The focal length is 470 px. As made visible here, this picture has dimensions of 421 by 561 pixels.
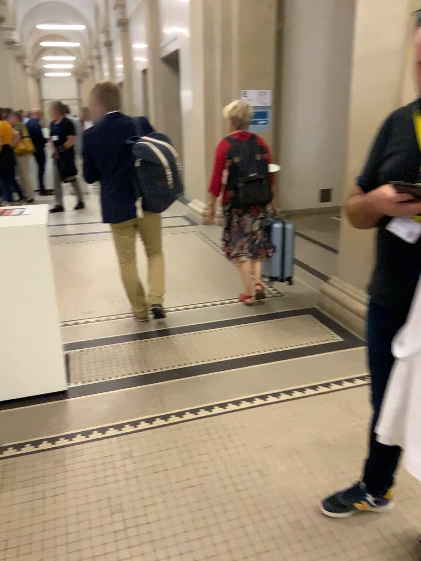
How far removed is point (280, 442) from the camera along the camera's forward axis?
226 centimetres

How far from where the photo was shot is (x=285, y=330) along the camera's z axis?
135 inches

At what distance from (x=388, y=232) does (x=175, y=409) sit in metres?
1.61

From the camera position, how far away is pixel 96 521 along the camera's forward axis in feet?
6.01

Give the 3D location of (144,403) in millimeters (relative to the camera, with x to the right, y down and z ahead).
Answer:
(-370, 690, 2594)

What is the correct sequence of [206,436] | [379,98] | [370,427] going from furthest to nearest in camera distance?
1. [379,98]
2. [206,436]
3. [370,427]

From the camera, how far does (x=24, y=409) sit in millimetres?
2512

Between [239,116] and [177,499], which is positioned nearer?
[177,499]

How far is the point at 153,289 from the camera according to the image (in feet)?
11.6

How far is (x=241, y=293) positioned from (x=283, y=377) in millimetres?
1286

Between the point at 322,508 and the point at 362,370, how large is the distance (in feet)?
3.80

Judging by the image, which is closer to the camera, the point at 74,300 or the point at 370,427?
the point at 370,427

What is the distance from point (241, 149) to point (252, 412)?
1.91m

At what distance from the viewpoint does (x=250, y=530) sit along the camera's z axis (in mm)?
1781

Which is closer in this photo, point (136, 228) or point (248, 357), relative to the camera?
point (248, 357)

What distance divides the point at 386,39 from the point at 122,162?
1814mm

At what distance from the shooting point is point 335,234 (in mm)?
4473

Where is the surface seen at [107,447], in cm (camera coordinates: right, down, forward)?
(-50, 81, 226)

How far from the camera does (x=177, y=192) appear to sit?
320cm

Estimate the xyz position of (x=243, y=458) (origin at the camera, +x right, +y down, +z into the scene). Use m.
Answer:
(0.15, 0.83, 2.17)

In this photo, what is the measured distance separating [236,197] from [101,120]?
3.57 feet

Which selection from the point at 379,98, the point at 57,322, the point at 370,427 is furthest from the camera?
the point at 379,98

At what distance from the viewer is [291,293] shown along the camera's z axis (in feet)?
13.5
